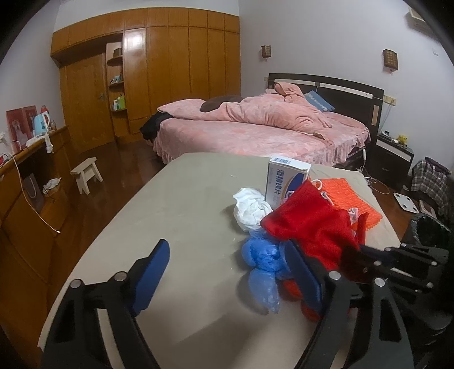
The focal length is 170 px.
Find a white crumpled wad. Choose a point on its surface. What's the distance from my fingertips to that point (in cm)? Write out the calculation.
Where the fingertips would meet: pixel (226, 238), depth ≈ 13.1 cm
White crumpled wad: pixel (250, 207), depth ≈ 25.8 cm
Ahead = object depth - fingertip depth = 25.8 - 13.1 = 12.7 cm
Right of the fingertips ≈ 3.4 cm
Down from the fingertips ≈ -1.3 cm
Straight-line distance = √(ahead² + right² + down²) = √(12.7² + 3.4² + (-1.3)²) = 13.2 cm
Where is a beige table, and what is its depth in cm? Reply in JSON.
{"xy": [182, 204], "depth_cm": 32.5}
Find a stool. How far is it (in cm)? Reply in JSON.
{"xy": [86, 173], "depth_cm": 127.6}
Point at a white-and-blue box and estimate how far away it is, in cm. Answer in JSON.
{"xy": [285, 182], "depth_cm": 23.3}
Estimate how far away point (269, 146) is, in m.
0.73
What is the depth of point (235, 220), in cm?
28.6
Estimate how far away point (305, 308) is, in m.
0.15
